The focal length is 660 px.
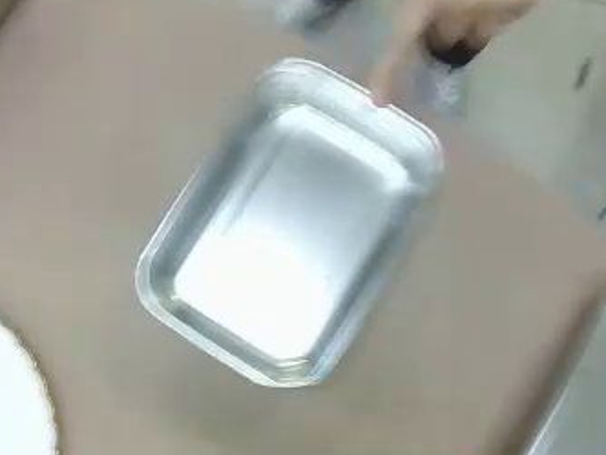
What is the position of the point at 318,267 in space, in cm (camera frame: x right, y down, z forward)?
(1.1, 2.7, 44.4)

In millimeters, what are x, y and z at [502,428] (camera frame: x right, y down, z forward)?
(142, 135, 430)

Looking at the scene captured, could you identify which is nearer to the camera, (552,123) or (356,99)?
(356,99)

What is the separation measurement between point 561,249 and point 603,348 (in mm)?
78

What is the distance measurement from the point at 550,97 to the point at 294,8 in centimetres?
61.2

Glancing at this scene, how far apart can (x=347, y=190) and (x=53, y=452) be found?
10.66 inches

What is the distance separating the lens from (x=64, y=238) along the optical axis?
0.442 metres

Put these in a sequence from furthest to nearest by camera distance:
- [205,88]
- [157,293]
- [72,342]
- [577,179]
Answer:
[577,179] → [205,88] → [72,342] → [157,293]

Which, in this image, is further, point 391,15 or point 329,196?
point 391,15

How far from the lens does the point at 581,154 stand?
1.424 meters

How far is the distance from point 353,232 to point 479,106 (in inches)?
42.58

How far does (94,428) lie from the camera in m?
0.420

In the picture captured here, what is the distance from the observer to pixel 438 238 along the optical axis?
45.3 cm

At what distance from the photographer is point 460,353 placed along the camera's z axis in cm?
43.9

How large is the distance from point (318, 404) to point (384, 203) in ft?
0.471

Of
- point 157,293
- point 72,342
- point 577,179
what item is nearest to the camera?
point 157,293

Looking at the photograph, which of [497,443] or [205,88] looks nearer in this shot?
[497,443]

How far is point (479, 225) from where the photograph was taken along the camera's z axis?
0.456m

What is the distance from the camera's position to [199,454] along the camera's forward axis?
0.420m

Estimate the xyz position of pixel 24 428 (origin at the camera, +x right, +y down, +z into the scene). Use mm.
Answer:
(-189, 135, 406)

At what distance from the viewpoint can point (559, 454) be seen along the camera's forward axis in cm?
43.1

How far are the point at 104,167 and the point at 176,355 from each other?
0.142m

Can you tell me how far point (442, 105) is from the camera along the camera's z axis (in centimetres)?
136.3
